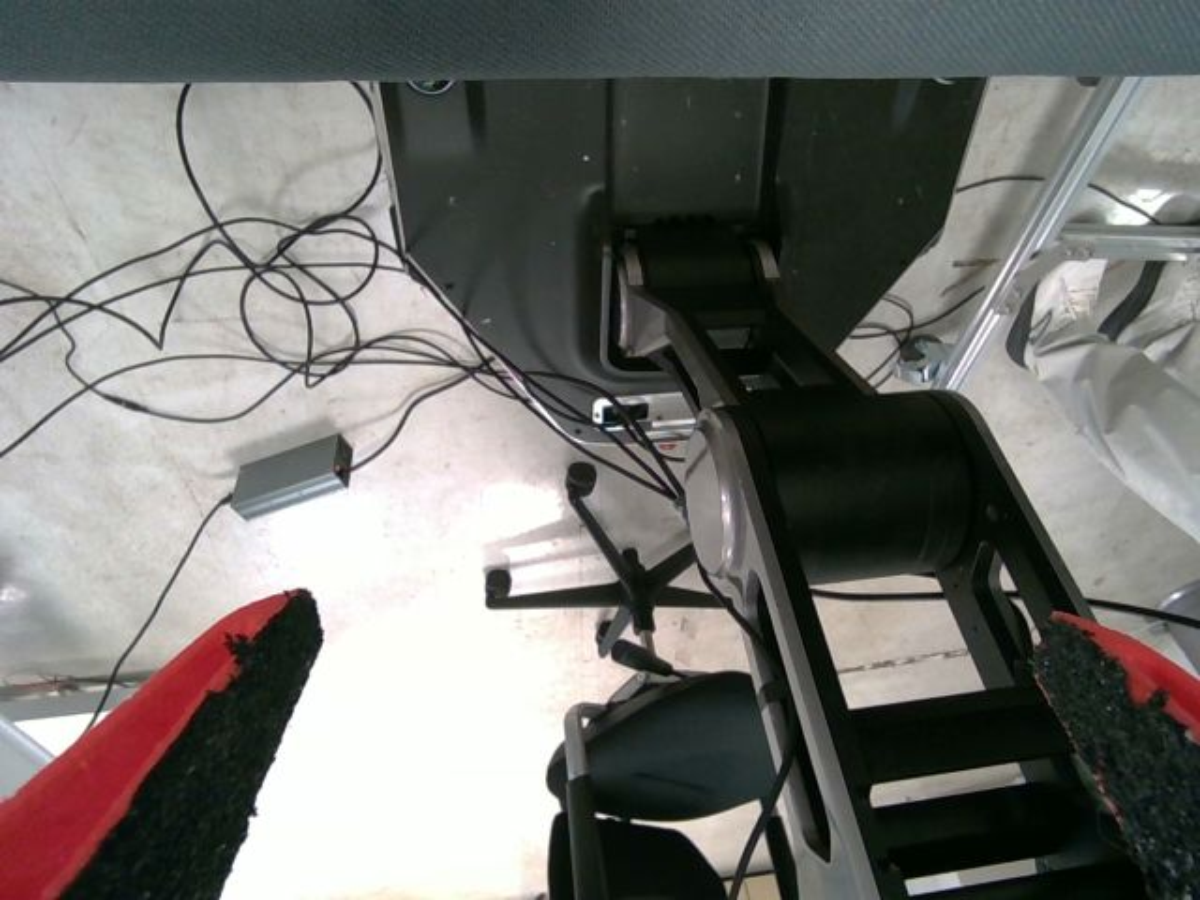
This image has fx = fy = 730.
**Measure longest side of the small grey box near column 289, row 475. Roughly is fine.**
I make the small grey box near column 289, row 475 about 0.22 m.

